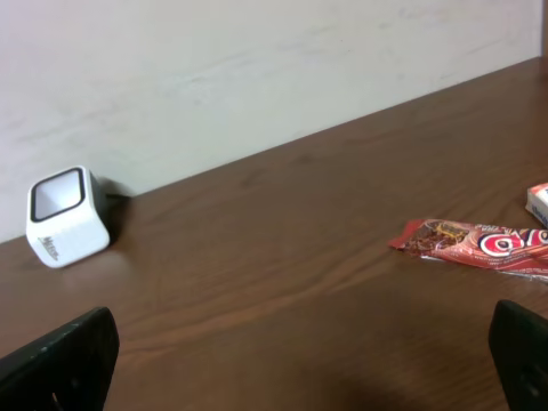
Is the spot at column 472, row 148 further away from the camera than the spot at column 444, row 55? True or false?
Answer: false
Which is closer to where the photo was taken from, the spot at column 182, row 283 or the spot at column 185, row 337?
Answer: the spot at column 185, row 337
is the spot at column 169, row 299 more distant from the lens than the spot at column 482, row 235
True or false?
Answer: true
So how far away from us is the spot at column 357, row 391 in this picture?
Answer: 24.3 centimeters
